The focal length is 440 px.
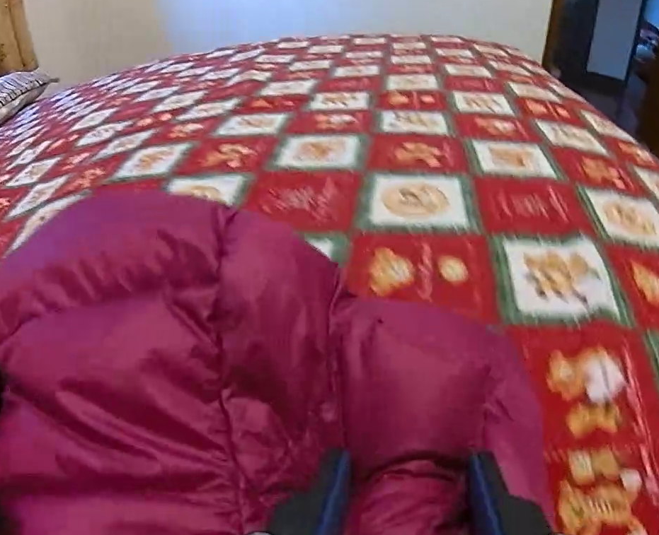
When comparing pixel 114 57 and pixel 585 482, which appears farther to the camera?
pixel 114 57

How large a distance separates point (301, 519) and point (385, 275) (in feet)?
0.635

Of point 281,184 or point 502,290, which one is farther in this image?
point 281,184

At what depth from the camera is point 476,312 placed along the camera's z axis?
22.7cm

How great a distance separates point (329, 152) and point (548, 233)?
21.4 centimetres

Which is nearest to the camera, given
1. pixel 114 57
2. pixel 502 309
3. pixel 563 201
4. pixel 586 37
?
pixel 502 309

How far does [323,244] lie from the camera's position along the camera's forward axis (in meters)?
0.290

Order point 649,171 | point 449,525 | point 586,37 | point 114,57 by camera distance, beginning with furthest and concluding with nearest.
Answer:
point 586,37 → point 114,57 → point 649,171 → point 449,525

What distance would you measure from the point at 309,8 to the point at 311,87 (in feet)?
4.369

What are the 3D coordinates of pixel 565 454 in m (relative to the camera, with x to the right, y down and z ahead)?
(0.100, 0.078, 0.153)

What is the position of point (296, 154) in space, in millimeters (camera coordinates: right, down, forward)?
(-34, -108, 407)

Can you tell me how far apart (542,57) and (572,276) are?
1910 mm

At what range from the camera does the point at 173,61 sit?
1007mm

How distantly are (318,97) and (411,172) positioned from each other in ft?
0.870

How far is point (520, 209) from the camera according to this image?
1.009ft

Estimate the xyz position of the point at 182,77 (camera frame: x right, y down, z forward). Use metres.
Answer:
(-0.312, -0.402, 0.809)

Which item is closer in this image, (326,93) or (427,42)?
(326,93)

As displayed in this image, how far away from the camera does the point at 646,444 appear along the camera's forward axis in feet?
0.484

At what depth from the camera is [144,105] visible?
0.666 meters

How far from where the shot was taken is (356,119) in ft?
1.565

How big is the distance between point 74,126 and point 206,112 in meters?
0.321

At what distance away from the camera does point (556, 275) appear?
0.246 metres

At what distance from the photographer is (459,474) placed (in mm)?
109
